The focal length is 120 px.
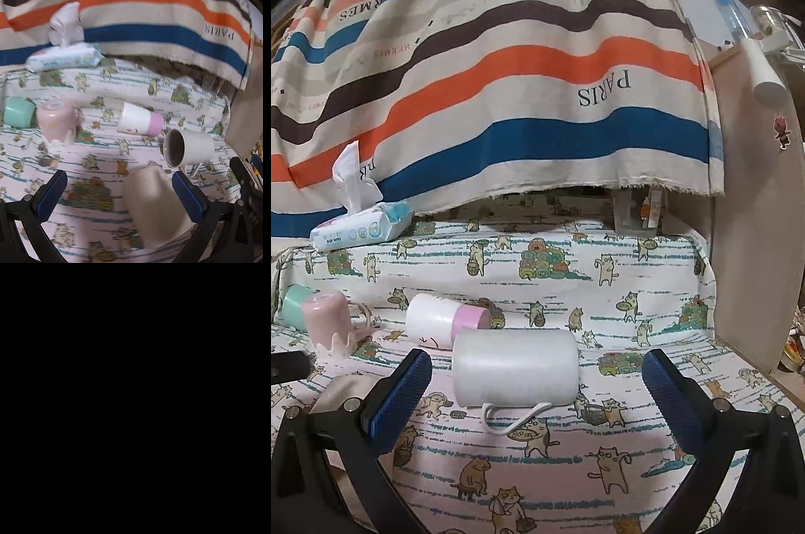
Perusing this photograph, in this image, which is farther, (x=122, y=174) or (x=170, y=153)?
(x=170, y=153)

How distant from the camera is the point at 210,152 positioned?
0.247m

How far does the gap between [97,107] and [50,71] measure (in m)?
0.175

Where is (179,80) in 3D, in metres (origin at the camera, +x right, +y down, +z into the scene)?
(0.167, -0.173, 0.380)

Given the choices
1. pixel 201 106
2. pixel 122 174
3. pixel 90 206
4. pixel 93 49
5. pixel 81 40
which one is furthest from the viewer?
pixel 201 106

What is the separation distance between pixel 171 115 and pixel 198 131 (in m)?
0.153

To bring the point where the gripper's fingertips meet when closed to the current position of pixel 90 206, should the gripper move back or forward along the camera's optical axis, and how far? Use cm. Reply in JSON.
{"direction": "forward", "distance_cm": 3.0}

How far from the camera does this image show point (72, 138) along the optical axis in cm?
25.2

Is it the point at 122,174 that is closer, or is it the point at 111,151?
the point at 122,174

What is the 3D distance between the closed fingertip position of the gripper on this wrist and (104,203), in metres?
0.090

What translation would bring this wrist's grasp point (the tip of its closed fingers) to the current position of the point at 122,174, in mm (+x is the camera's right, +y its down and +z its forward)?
(-3, 42, 98)

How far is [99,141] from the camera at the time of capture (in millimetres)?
288

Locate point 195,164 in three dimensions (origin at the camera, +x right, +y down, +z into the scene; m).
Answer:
(0.154, 0.076, 0.261)

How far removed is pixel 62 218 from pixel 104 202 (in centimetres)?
7.4

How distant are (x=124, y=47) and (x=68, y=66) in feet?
0.597

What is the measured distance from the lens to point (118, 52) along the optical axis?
34.3cm

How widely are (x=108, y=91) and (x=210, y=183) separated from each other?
354 millimetres

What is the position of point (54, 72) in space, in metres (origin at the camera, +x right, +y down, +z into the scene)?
(-0.205, -0.162, 0.262)

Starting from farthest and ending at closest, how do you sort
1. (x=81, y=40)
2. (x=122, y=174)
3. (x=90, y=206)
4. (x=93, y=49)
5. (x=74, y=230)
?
(x=81, y=40) → (x=93, y=49) → (x=122, y=174) → (x=90, y=206) → (x=74, y=230)

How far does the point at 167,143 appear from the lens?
292mm

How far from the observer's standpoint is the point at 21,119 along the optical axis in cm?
24.4

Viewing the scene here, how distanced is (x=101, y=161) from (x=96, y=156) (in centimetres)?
1.5

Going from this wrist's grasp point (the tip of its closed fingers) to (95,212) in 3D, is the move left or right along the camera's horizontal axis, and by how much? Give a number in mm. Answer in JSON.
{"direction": "left", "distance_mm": 38}

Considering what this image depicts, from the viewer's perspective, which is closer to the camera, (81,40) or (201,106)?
(81,40)

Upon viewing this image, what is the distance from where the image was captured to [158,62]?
44.7cm

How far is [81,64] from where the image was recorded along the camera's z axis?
268 mm

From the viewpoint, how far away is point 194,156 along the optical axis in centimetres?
23.2
